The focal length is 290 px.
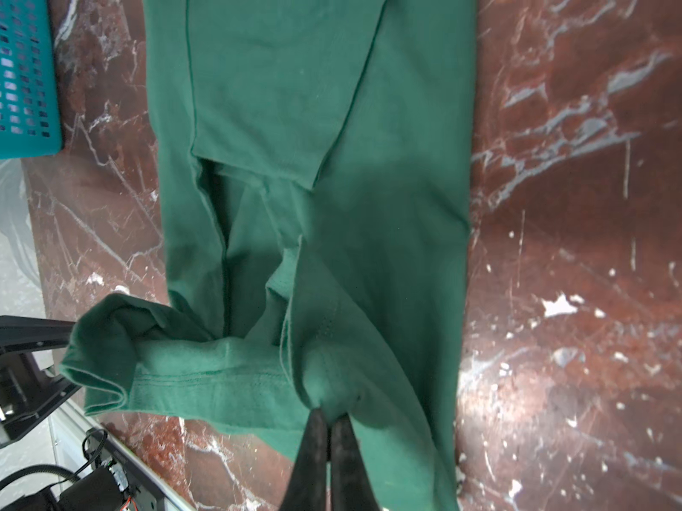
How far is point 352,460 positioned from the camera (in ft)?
0.227

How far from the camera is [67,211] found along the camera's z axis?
15.06 inches

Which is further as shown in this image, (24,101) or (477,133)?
(24,101)

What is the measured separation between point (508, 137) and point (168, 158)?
0.783 ft

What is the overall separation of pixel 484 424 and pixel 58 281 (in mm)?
601

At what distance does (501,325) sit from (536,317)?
0.016 meters

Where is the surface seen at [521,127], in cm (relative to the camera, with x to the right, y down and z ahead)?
(8.4, -5.6, 14.0)

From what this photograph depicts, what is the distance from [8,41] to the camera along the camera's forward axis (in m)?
0.293

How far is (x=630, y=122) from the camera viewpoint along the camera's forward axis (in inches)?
4.88

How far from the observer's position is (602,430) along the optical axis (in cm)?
14.3

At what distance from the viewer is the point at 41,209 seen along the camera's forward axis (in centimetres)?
42.8

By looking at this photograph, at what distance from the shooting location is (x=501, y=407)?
0.528ft

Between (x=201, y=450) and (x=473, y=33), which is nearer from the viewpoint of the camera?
(x=473, y=33)

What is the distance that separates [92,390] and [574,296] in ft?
0.871

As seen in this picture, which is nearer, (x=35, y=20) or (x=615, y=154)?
(x=615, y=154)

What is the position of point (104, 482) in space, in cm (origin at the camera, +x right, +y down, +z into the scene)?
(-32.7, 29.4, 37.6)

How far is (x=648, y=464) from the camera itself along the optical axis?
13.7 cm
